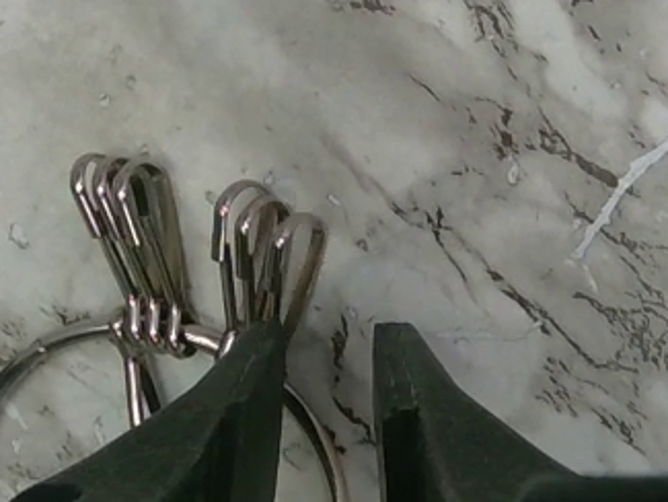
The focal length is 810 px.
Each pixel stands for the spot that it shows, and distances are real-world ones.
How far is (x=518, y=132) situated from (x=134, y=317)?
8.2cm

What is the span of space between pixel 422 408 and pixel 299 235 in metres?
0.062

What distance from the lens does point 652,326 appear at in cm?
15.0

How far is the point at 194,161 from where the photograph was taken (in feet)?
0.508

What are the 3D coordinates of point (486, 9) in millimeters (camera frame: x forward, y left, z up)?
(141, -27, 43)

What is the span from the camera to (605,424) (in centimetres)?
15.6

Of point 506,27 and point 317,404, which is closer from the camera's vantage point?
point 506,27

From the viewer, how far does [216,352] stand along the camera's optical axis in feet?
0.529

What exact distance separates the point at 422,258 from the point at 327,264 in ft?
0.059

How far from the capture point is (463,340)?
156mm

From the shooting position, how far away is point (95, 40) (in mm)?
152

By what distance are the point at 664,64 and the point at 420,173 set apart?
1.85 inches

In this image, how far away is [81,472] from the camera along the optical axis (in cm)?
8.2

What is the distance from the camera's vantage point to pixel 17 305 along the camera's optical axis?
167 mm

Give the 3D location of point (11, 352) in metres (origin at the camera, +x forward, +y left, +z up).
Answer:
(0.170, 0.067, -0.021)
